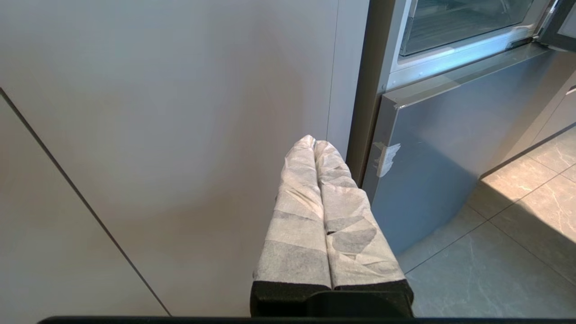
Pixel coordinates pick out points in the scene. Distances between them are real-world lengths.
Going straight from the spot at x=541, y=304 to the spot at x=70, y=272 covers one hundred forty-seven centimetres.
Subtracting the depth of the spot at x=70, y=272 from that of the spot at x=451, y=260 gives seventy-five centimetres.
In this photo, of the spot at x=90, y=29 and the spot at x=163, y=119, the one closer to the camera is the spot at x=90, y=29.
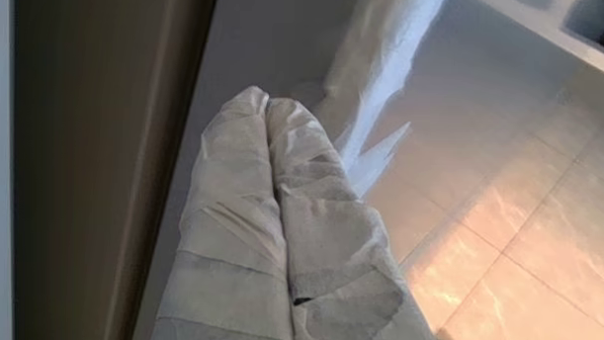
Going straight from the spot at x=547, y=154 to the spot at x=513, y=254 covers fifty centimetres.
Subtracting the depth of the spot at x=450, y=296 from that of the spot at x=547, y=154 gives fifty-three centimetres.
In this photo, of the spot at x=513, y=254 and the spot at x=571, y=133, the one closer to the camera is the spot at x=513, y=254.
